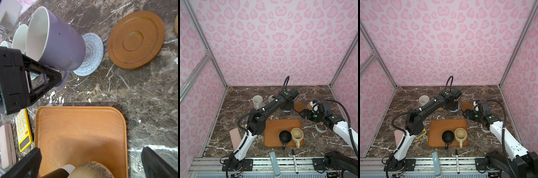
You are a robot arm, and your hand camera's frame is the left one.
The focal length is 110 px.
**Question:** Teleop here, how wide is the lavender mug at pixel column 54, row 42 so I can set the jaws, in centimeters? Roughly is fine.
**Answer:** 8 cm.

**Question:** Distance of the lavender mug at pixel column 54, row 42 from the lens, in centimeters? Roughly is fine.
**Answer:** 16 cm.

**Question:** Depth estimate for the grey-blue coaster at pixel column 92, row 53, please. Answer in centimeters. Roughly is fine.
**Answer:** 27 cm.

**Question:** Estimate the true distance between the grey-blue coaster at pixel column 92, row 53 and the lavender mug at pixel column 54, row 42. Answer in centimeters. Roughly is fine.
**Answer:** 13 cm.

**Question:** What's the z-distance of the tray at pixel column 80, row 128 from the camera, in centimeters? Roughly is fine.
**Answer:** 27 cm.

